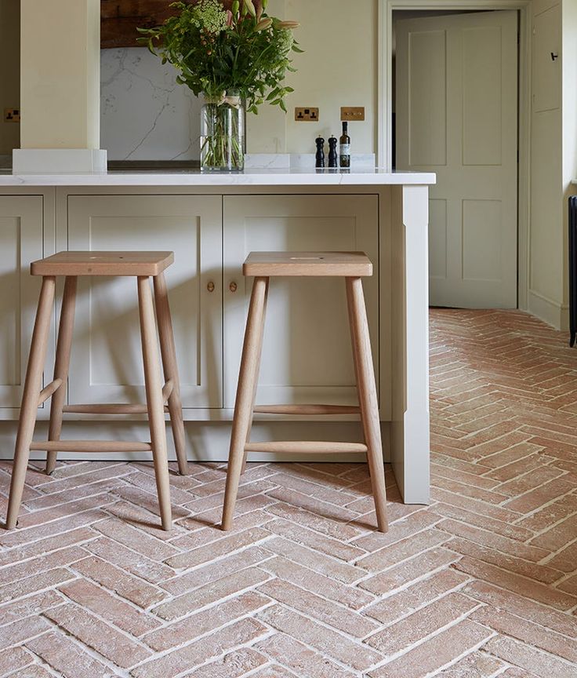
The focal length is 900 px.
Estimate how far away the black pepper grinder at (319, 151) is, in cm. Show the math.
Edge pixels: (320, 136), (320, 169)
Actual span ≈ 22.9 cm
Span in pixels = 169 - 136 = 33 px
Distance = focal length × actual span / span in pixels = 900 × 22.9 / 33 = 624.5 cm
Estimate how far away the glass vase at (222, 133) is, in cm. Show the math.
Edge pixels: (227, 95), (226, 171)
Actual span ≈ 25.7 cm
Span in pixels = √((227 - 226)² + (171 - 95)²) = 76 px
Distance = focal length × actual span / span in pixels = 900 × 25.7 / 76 = 304.3 cm
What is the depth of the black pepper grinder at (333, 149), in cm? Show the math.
Edge pixels: (333, 135), (332, 168)
Actual span ≈ 22.3 cm
Span in pixels = √((333 - 332)² + (168 - 135)²) = 33 px
Distance = focal length × actual span / span in pixels = 900 × 22.3 / 33 = 608.2 cm
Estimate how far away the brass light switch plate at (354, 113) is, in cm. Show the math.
Edge pixels: (340, 114), (365, 114)
Actual span ≈ 17.5 cm
Span in pixels = 365 - 340 = 25 px
Distance = focal length × actual span / span in pixels = 900 × 17.5 / 25 = 630.0 cm
